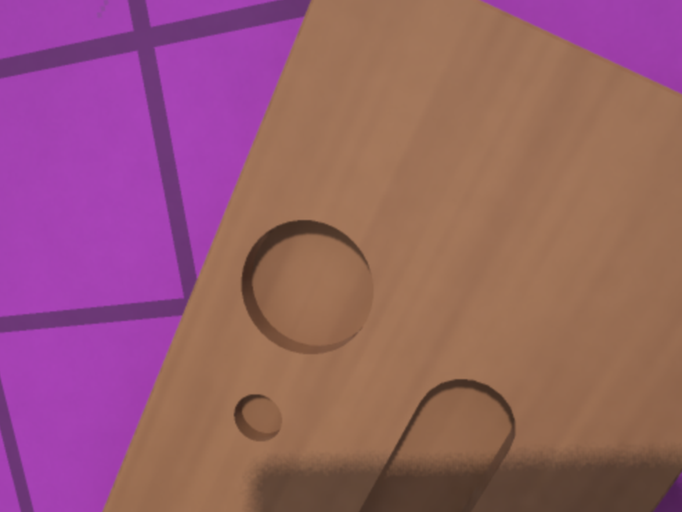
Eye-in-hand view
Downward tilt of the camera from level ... 75°
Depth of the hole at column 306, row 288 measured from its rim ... 5 mm
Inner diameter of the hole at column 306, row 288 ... 20 mm
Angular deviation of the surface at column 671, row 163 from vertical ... 90°
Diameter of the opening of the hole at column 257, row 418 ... 8 mm
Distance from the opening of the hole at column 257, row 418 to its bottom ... 4 mm
